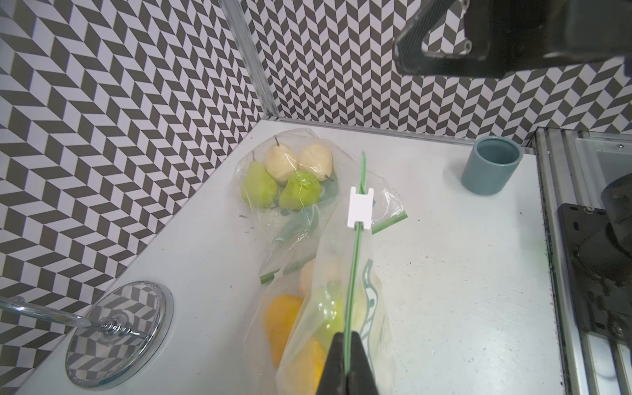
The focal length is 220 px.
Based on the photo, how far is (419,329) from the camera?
29.8 cm

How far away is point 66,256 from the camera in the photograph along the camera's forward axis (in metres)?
0.376

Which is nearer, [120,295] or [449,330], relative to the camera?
[449,330]

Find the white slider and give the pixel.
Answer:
(358, 212)

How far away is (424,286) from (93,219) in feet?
1.871

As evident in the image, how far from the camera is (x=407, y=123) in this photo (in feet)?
1.855

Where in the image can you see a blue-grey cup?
(492,163)

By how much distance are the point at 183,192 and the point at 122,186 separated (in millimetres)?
113

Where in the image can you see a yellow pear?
(280, 317)

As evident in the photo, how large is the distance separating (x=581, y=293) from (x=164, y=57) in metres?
0.757

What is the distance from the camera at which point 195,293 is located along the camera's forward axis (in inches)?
14.75

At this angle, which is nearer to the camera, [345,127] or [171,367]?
[171,367]

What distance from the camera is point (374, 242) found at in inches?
14.99

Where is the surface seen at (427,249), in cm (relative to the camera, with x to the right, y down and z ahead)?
(16.2, 6.8, 36.0)

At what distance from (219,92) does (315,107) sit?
0.829 ft

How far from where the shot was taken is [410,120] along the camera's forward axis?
0.557 m

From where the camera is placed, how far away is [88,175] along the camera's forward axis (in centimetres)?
37.4

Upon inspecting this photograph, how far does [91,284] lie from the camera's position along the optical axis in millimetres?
406

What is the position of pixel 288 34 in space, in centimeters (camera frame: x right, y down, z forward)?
(-9.2, -38.3, 53.0)
